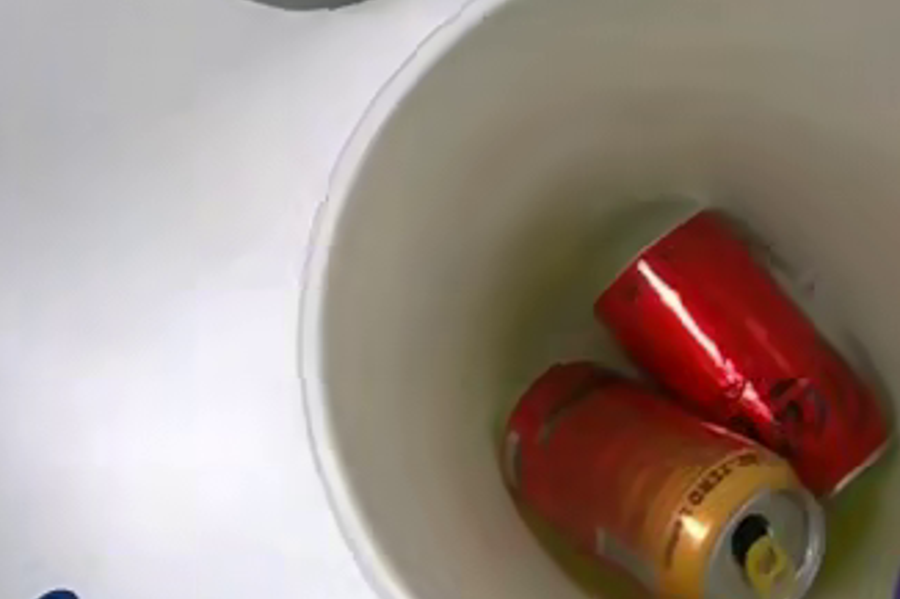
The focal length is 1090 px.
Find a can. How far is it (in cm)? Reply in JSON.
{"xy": [710, 310], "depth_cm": 41.6}
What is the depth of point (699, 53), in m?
0.325
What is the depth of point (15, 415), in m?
0.520
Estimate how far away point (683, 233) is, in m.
0.428
